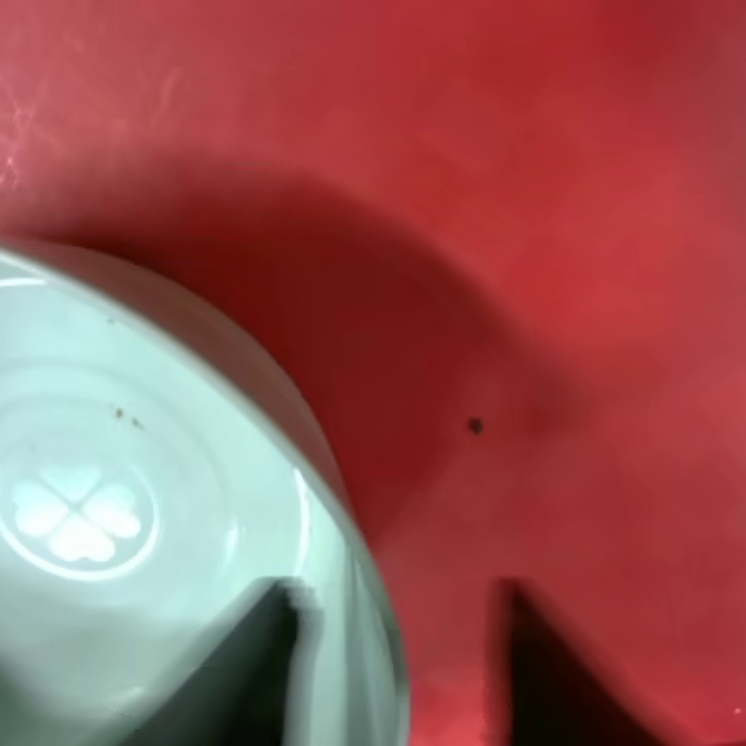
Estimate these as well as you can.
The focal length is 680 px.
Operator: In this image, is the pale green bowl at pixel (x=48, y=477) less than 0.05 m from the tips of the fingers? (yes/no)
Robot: no
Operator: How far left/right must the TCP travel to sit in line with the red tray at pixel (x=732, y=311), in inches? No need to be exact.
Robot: right 2 in
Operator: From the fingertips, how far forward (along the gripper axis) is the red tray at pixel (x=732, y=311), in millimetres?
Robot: 37 mm
